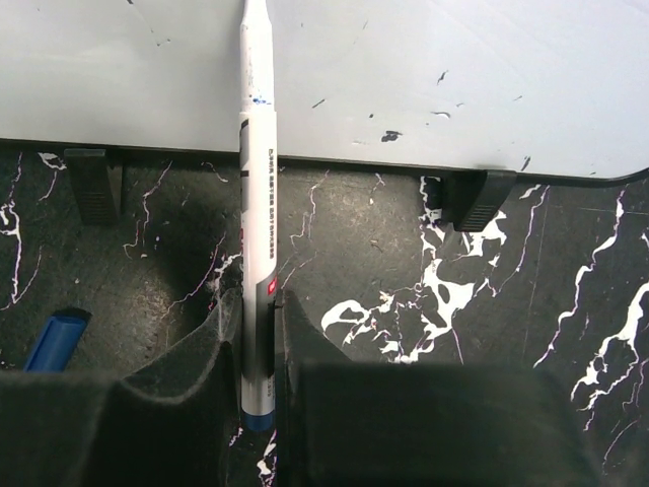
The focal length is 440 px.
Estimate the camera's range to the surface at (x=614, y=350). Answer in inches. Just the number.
9.3
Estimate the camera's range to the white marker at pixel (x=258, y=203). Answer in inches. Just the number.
4.6
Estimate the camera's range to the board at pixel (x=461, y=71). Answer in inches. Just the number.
5.3
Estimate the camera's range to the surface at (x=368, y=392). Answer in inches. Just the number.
1.3
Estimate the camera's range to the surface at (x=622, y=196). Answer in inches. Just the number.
9.0
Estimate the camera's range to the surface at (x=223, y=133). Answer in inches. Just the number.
5.9
